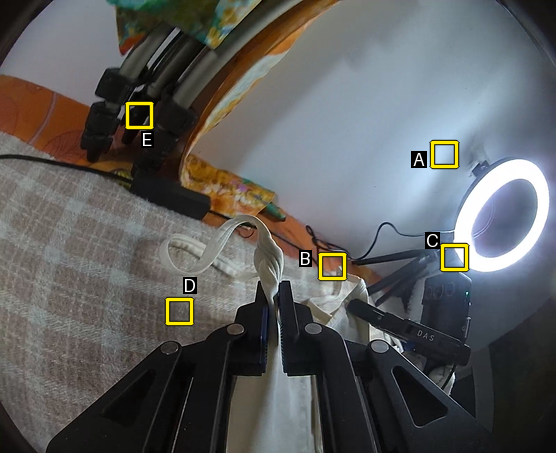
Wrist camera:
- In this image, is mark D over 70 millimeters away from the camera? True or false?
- True
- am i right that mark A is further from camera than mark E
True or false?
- True
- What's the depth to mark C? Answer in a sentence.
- The camera sees mark C at a depth of 307 millimeters.
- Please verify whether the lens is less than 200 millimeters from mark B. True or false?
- False
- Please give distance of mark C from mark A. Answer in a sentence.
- Going straight from mark C to mark A covers 208 millimeters.
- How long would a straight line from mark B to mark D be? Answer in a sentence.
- Measured in 3D, the distance from mark B to mark D is 264 millimeters.
